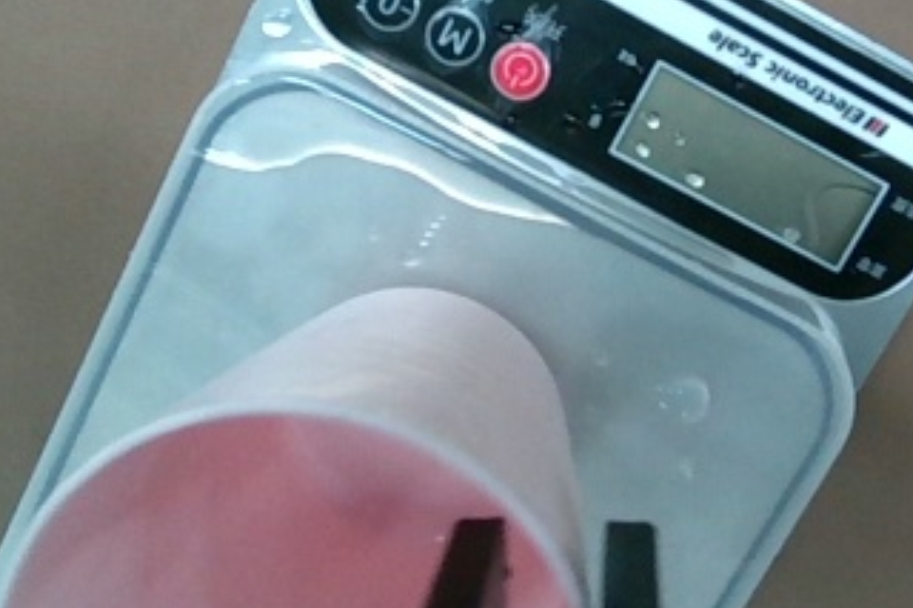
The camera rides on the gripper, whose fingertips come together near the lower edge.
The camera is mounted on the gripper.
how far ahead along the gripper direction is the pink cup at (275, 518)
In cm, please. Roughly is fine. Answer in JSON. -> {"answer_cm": 5}
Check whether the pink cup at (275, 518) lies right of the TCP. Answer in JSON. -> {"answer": false}
